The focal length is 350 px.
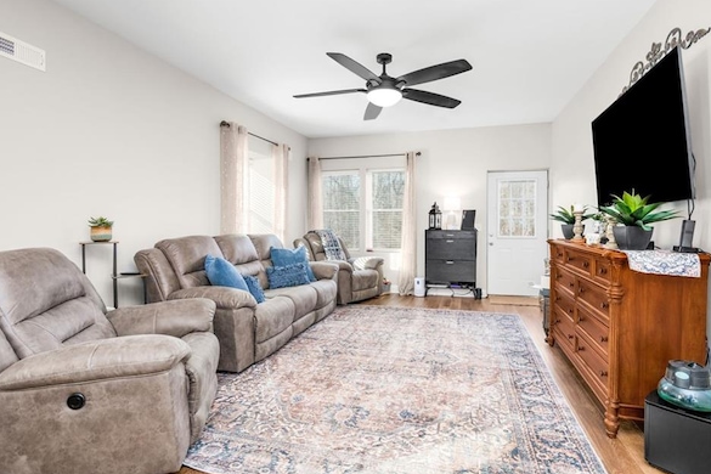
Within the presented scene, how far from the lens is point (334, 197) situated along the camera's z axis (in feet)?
20.9

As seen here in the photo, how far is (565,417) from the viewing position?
210cm

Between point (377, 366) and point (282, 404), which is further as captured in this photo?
point (377, 366)

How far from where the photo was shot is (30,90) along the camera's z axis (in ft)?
7.73

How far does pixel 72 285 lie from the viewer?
2086mm

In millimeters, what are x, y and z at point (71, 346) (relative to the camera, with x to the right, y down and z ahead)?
(-1232, 476, 1582)

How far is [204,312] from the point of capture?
234 centimetres

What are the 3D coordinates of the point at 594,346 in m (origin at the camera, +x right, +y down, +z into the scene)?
(1.50, 0.69, 2.19)

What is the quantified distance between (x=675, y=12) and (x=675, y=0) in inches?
2.9

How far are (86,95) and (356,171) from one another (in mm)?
4077

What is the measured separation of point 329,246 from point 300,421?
3.53 metres

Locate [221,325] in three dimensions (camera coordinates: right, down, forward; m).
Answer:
(-1.00, 0.66, 2.71)

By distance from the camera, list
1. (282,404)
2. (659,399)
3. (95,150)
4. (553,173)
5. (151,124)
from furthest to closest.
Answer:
(553,173) > (151,124) > (95,150) > (282,404) > (659,399)

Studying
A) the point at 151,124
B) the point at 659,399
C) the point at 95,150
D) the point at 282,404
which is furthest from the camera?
the point at 151,124

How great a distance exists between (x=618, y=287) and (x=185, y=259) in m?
3.13

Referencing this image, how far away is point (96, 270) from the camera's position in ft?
9.30

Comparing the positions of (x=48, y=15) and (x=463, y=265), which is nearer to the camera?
(x=48, y=15)

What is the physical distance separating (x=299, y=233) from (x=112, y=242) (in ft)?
12.0

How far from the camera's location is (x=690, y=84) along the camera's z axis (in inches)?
77.1

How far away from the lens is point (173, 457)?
160 cm

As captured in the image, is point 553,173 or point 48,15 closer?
point 48,15

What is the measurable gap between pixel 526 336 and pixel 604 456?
6.36 ft

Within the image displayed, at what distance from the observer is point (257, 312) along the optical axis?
2.90 meters
